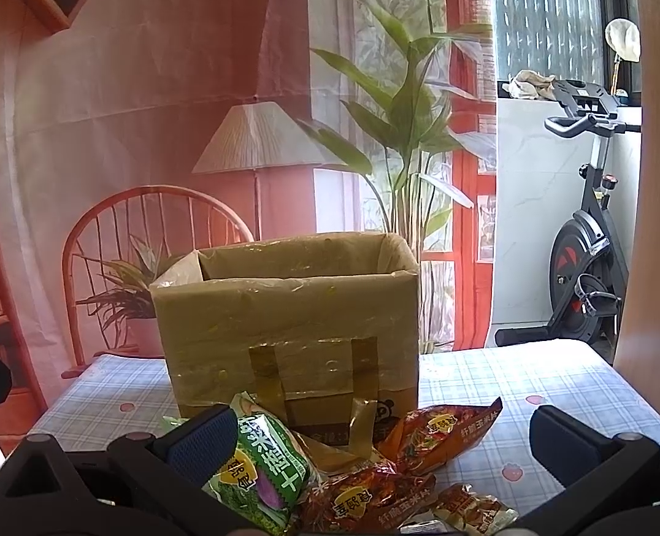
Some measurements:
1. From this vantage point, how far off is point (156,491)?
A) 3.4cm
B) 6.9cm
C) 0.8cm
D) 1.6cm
B) 6.9cm
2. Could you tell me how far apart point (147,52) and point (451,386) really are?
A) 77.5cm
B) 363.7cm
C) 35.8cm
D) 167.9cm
A) 77.5cm
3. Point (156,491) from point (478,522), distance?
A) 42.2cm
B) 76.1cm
A) 42.2cm
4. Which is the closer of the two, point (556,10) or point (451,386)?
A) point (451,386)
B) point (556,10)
A) point (451,386)
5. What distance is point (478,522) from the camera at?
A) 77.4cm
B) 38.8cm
B) 38.8cm
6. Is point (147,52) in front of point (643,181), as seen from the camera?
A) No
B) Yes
A) No
